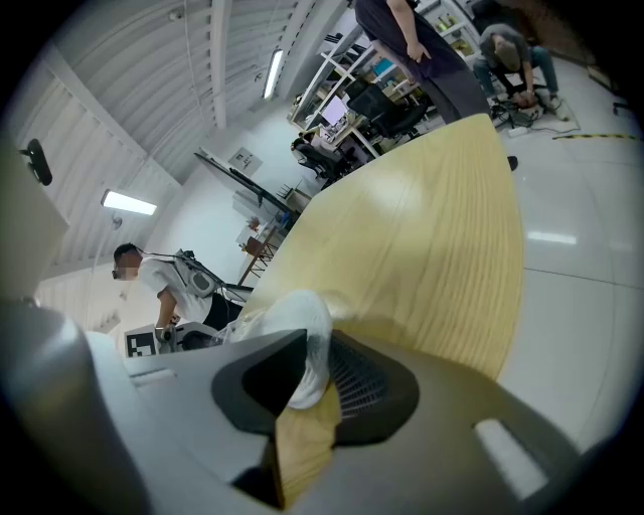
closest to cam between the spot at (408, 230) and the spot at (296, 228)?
The spot at (408, 230).
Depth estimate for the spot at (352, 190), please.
About 32.9 centimeters.
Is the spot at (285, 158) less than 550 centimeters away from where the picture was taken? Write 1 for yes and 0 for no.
1
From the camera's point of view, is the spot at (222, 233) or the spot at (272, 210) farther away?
The spot at (222, 233).
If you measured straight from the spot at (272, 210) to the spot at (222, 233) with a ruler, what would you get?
About 138.4 centimeters.
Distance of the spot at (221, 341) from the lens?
About 23.7 centimeters.
